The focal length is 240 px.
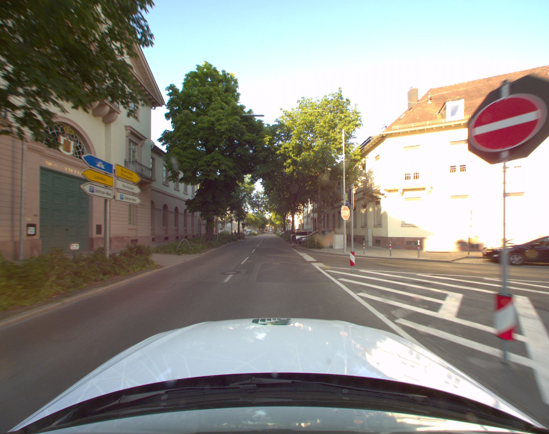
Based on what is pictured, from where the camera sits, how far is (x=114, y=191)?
8.89 m

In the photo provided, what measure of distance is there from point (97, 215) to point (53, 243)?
10.9ft

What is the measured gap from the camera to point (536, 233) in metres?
12.2

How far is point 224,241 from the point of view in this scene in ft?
88.1

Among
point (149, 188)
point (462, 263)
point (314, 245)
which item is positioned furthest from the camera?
point (149, 188)

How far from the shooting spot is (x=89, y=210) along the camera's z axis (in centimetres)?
1494

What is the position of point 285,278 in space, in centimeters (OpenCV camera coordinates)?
(34, 192, 741)

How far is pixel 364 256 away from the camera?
14773mm

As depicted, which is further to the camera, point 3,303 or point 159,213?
point 159,213

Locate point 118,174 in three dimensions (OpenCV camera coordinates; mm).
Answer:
(-6069, -1607, 9218)

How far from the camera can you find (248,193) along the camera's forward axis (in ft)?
132

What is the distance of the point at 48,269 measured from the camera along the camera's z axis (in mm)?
5196

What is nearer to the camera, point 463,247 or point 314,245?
point 463,247

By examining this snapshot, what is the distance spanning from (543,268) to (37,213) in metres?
23.0

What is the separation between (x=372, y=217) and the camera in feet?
66.8

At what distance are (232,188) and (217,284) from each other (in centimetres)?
1730

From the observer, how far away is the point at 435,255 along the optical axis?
14.1 meters

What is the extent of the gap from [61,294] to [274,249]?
15.0m

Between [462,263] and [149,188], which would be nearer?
[462,263]

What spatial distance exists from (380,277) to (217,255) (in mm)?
10706

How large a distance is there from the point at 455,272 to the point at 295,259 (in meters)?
6.77

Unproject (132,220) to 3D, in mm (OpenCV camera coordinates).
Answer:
(-11624, 302, 19195)

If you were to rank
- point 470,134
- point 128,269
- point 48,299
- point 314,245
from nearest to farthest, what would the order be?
point 470,134 < point 48,299 < point 128,269 < point 314,245
